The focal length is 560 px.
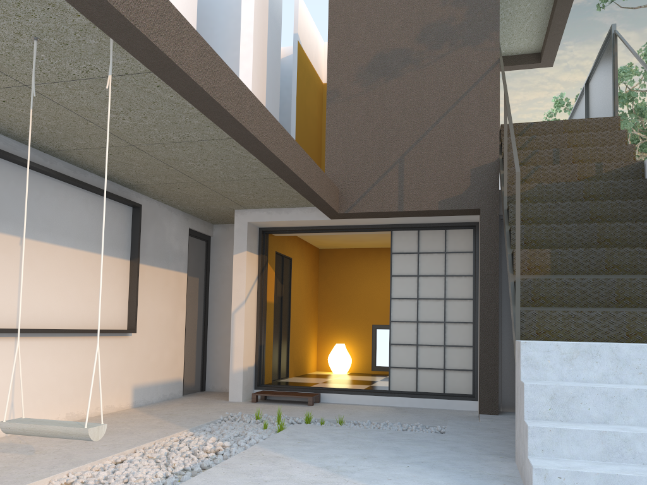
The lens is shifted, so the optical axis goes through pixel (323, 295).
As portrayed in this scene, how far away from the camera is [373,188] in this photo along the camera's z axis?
5.71 meters

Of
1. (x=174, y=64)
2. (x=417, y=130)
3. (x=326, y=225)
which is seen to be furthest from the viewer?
(x=326, y=225)

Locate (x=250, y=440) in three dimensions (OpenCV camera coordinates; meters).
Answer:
(-0.52, 1.04, 4.00)

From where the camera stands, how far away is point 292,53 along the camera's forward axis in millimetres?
9806

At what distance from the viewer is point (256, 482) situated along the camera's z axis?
9.16ft

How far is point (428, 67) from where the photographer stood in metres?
5.65

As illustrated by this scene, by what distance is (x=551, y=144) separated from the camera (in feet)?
17.4

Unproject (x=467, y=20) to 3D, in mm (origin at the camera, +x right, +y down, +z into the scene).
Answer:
(1444, -2748, 5577)

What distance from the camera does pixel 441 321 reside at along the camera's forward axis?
6200 mm

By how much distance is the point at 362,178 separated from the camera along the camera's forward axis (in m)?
5.74

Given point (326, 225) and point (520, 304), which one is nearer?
point (520, 304)

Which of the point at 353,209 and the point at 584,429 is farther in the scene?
the point at 353,209

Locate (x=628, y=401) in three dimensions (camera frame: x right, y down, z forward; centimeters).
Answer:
(151, 53, 276)

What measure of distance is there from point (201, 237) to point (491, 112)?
3.75 meters

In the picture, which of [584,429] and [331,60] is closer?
[584,429]

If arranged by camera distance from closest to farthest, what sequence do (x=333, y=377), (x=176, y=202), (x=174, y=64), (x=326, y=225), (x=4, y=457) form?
(x=174, y=64)
(x=4, y=457)
(x=176, y=202)
(x=326, y=225)
(x=333, y=377)

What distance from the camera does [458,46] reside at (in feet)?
18.3

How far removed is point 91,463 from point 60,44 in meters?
2.33

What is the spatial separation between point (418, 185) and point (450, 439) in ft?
8.68

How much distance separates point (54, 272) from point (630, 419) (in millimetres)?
4177

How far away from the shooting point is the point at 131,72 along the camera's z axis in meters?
2.99

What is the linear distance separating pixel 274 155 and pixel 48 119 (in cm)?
151

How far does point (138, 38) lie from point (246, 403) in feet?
14.4
